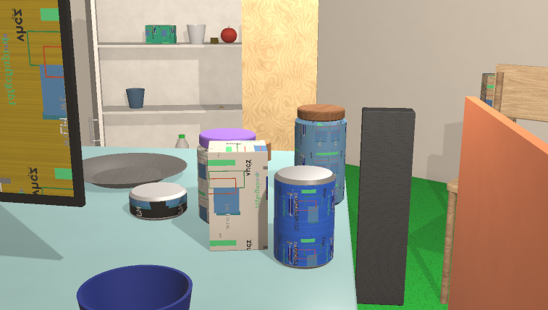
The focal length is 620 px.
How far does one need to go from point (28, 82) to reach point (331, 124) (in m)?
0.439

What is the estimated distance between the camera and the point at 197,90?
2.935 metres

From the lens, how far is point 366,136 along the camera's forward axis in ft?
6.926

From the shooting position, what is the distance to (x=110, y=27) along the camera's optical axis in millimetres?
2823

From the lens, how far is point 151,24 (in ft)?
9.315

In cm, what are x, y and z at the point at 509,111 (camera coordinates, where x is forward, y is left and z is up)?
(237.4, -90.8, 16.6)

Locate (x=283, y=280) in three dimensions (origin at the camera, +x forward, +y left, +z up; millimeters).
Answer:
(702, -11, -143)

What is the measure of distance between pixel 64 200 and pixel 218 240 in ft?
0.658

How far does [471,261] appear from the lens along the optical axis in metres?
1.170

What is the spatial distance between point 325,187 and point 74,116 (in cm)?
28.6

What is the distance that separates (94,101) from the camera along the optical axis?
8.322ft

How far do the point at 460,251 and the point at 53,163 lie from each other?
89.0 cm

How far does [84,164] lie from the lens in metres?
1.134

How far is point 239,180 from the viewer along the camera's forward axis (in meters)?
0.764

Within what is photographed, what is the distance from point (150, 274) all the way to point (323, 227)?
0.820ft

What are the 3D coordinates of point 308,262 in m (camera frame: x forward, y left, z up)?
(0.727, -0.041, -0.127)

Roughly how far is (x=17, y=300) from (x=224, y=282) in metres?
0.220

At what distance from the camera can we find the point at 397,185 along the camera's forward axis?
84.37 inches
